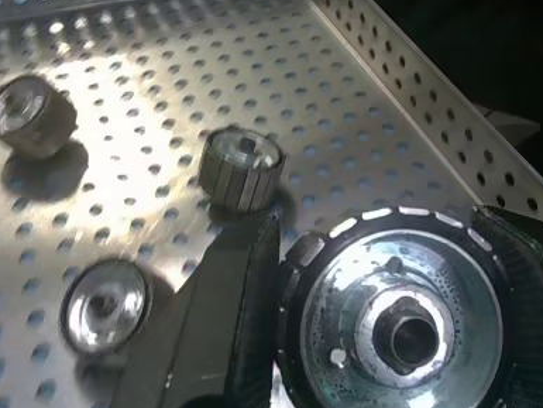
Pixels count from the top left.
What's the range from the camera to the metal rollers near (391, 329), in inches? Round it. The metal rollers near (391, 329) sits about 3in away.
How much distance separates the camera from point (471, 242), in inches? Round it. It's about 3in away.
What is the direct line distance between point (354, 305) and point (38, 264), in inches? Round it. 7in or so.
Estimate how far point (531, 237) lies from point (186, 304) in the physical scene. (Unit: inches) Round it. The distance is about 2in.
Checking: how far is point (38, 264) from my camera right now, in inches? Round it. About 9in.
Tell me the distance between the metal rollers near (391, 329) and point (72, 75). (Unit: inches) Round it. ~11in
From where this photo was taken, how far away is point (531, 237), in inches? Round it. I'd estimate 3in.
